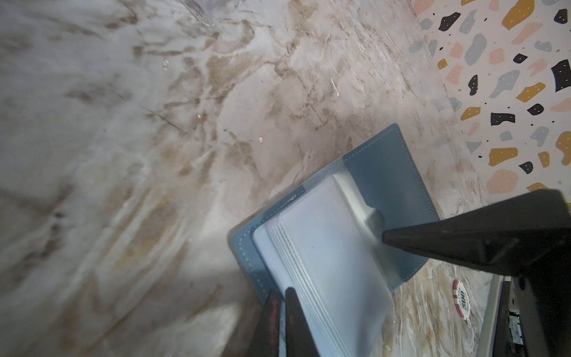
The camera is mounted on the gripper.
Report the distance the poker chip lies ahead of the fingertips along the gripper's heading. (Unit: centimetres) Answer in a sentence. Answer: The fingertips would draw even with the poker chip after a forward move of 9.7cm.
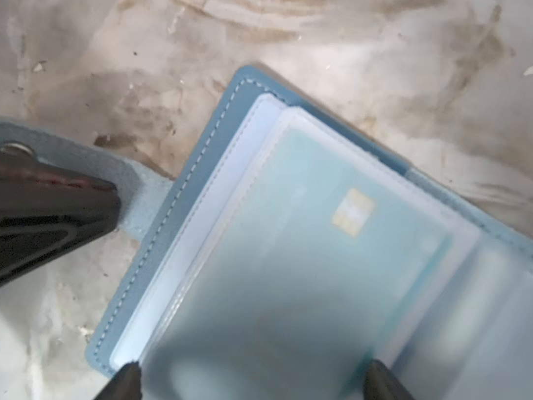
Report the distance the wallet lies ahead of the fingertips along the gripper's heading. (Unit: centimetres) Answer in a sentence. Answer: The fingertips would draw even with the wallet after a forward move of 1.4cm.
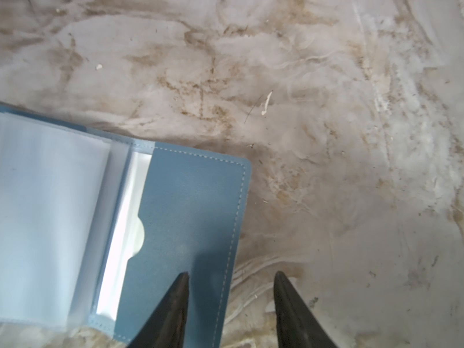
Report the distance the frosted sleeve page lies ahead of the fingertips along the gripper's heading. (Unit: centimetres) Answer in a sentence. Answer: The fingertips would draw even with the frosted sleeve page after a forward move of 1.6cm.
